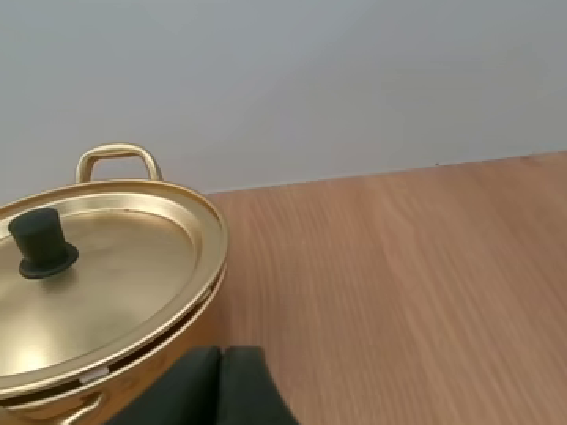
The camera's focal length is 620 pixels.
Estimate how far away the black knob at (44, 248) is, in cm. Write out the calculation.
Actual span ≈ 3.0 cm
Endpoints: (35, 210), (52, 276)
Apparent span = √((52 - 35)² + (276 - 210)²) = 68 px
Distance from the camera = focal length × actual span / apparent span = 620 × 3.0 / 68 = 27.4 cm
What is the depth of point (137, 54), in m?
0.44
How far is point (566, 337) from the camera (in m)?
0.32
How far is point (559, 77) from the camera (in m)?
0.47
